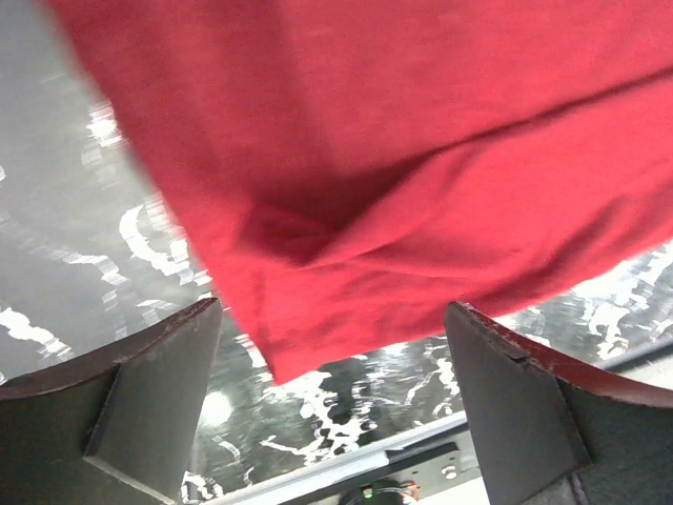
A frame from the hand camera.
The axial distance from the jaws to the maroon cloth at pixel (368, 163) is 80 mm.
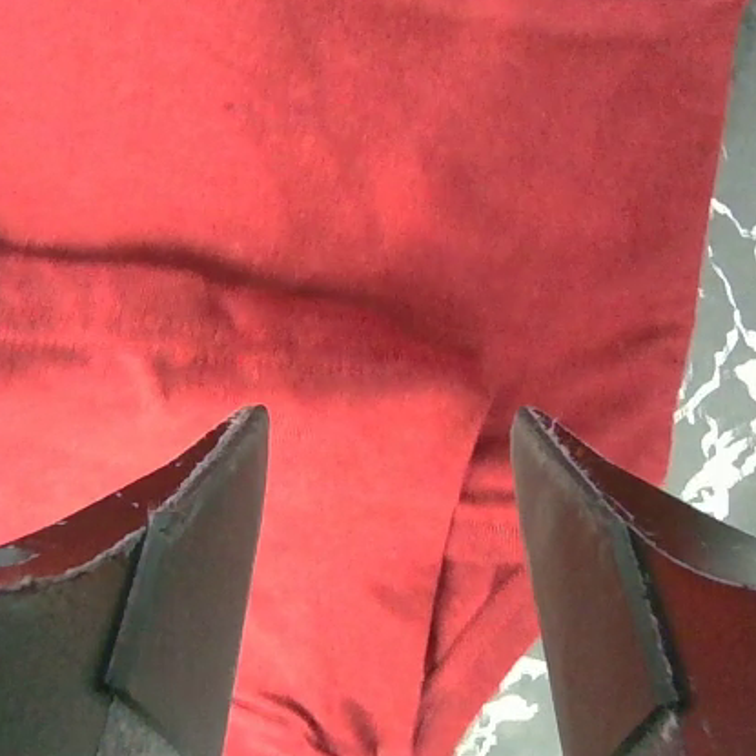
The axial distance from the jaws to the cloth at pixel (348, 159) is 56 mm.
